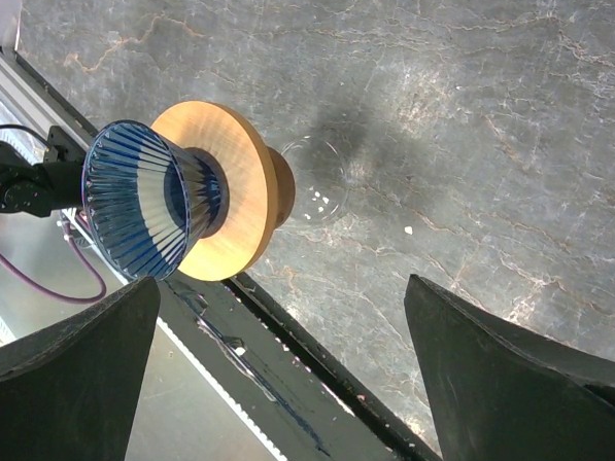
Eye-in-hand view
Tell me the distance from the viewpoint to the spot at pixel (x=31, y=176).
49.5 cm.

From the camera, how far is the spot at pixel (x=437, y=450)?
39.6 cm.

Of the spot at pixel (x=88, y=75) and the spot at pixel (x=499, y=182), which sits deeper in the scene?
The spot at pixel (x=88, y=75).

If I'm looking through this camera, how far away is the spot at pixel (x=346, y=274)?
41.3 cm.

